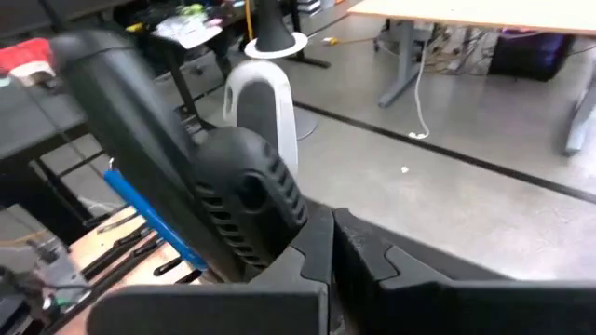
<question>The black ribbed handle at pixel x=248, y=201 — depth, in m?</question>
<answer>approximately 0.113m</answer>
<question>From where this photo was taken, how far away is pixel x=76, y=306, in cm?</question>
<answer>approximately 56.3cm</answer>
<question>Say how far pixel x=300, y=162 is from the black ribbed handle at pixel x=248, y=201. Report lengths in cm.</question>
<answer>approximately 193.9cm</answer>
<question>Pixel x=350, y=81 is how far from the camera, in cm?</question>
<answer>approximately 279.0cm</answer>
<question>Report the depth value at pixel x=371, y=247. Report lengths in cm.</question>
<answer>approximately 7.3cm</answer>
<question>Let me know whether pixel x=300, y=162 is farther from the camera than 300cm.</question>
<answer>nope</answer>
